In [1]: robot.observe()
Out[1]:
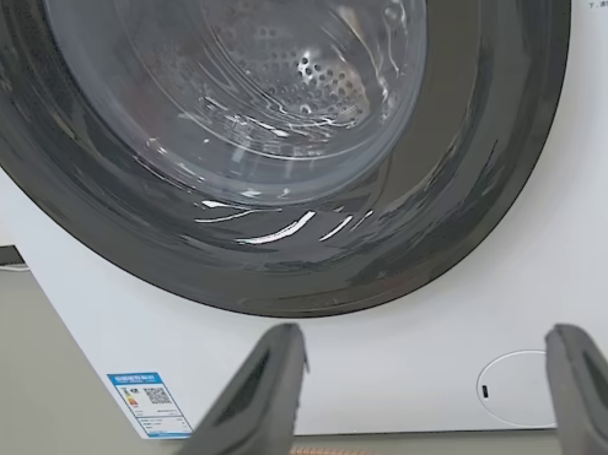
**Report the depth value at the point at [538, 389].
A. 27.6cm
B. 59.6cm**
B

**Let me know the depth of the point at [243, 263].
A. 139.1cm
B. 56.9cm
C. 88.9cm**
B

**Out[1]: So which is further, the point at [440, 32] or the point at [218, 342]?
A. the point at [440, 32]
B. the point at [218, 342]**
B

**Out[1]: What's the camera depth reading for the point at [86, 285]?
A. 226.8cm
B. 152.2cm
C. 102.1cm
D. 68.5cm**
D

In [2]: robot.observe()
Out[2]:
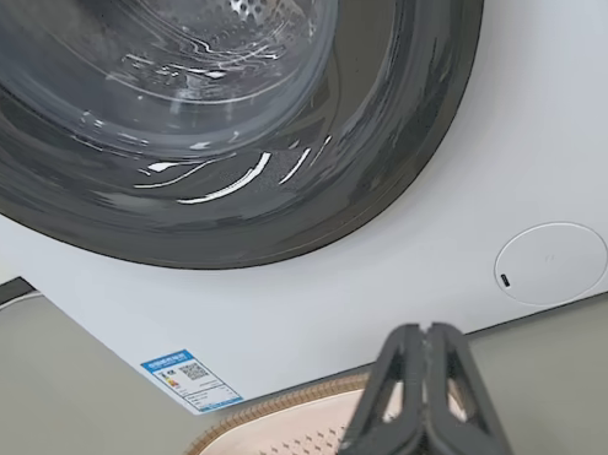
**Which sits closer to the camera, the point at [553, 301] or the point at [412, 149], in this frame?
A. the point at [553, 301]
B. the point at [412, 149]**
B

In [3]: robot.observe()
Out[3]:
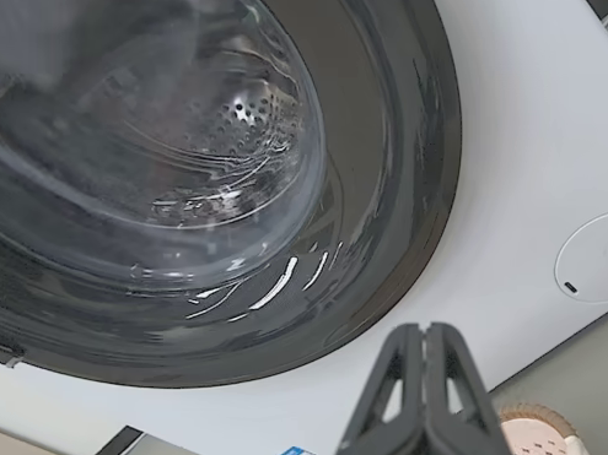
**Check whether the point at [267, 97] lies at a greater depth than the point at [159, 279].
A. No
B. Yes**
A

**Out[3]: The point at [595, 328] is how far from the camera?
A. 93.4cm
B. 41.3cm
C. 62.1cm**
C

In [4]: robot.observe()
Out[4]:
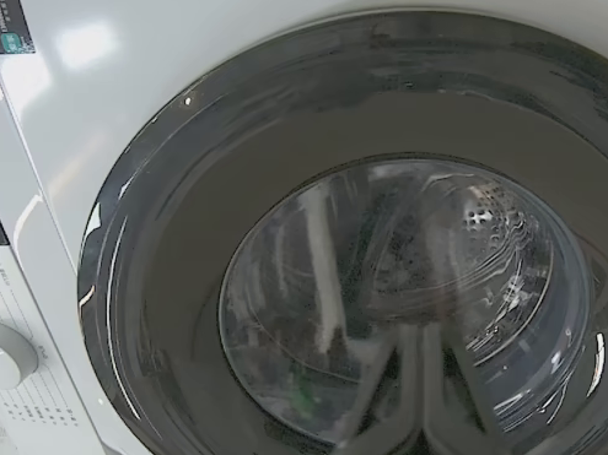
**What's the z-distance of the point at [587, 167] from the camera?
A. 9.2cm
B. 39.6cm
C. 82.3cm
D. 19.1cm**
B

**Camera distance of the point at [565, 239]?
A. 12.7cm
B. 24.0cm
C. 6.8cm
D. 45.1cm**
D

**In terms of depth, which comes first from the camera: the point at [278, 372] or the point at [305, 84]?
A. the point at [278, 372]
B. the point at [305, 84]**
B

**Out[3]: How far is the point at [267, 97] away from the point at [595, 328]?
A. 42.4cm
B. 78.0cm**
A

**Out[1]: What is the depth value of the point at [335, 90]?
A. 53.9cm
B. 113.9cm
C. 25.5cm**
A

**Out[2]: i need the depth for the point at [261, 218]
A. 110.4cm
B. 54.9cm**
B

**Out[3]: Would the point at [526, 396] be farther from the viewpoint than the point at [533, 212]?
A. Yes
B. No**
A

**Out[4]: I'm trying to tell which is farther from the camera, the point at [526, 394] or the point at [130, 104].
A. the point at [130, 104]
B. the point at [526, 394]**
B

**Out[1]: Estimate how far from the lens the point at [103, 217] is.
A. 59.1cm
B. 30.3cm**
A

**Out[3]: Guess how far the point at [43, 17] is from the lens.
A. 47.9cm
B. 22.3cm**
A

